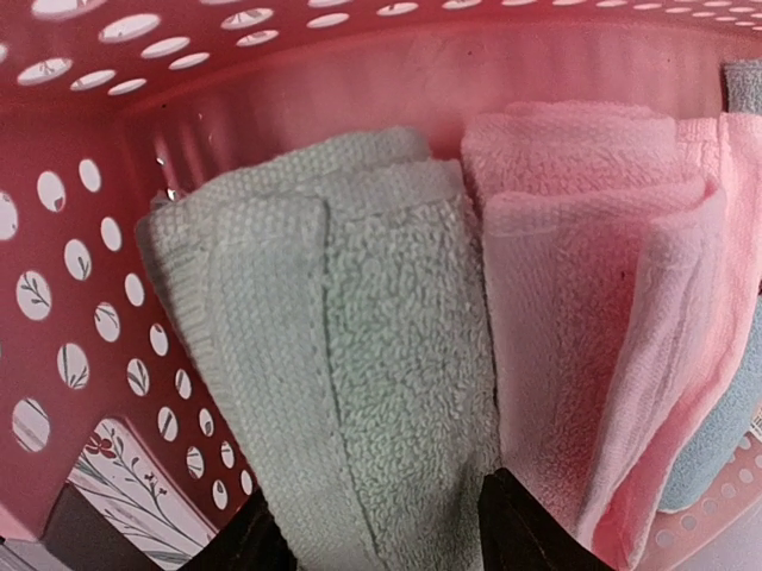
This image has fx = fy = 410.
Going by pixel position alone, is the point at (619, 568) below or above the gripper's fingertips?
Below
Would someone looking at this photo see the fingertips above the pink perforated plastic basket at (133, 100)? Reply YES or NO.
NO
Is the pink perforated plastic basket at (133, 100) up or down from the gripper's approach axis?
Up
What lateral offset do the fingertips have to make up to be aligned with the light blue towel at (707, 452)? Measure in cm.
Right: 12 centimeters
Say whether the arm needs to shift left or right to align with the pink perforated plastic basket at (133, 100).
Left
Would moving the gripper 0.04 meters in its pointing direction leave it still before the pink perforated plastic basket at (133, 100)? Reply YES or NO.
NO
